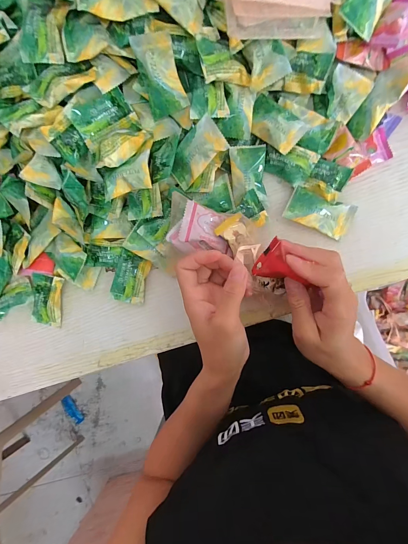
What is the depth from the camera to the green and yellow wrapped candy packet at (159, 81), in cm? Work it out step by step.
Opposite edges: (148, 32), (171, 116)
Real size across the line of sight ≈ 8.5 cm
Apparent size = √((171 − 148)² + (116 − 32)²) = 87 px
Focal length ≈ 270 px
Depth = focal length × real size ÷ apparent size = 270 × 8.5 ÷ 87 = 26.4 cm
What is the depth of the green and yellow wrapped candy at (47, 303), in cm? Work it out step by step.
Opposite edges: (48, 275), (44, 324)
Real size across the line of sight ≈ 6.2 cm
Apparent size = √((48 − 44)² + (324 − 275)²) = 49 px
Depth = focal length × real size ÷ apparent size = 270 × 6.2 ÷ 49 = 34.2 cm
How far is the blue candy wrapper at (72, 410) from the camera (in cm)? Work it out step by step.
Opposite edges: (64, 397), (81, 423)
Real size across the line of sight ≈ 12.9 cm
Apparent size = √((81 − 64)² + (423 − 397)²) = 31 px
Depth = focal length × real size ÷ apparent size = 270 × 12.9 ÷ 31 = 112.4 cm
